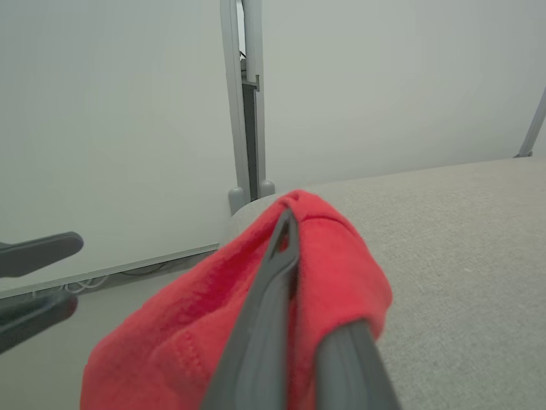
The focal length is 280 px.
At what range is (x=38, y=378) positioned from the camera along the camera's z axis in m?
0.568

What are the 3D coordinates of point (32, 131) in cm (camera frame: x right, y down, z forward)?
(-43.4, -13.3, 53.5)

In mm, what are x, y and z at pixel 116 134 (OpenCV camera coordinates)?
(-306, -139, 578)

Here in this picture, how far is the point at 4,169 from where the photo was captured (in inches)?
21.66

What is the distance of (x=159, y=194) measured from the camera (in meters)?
0.662

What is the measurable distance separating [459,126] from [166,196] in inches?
35.06

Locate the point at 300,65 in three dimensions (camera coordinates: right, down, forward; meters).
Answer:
(0.061, -0.310, 0.611)

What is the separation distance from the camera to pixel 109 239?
2.229 ft

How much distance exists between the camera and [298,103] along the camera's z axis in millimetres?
654

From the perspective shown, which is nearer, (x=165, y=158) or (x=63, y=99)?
(x=63, y=99)

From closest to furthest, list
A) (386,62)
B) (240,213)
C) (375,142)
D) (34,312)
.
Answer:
(34,312)
(240,213)
(386,62)
(375,142)

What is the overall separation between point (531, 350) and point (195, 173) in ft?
2.078

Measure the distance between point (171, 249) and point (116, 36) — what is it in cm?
47.3

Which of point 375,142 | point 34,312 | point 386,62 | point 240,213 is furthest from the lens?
point 375,142

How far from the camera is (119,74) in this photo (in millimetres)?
529

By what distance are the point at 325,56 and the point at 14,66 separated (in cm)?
57.0

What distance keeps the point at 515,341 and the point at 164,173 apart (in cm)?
64.5

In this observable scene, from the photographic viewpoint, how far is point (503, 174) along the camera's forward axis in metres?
0.458

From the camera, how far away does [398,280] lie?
26.1cm

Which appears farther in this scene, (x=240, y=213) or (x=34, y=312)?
(x=240, y=213)

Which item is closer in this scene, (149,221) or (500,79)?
(149,221)

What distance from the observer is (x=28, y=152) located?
549 mm

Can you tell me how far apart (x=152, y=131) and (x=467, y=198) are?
592mm
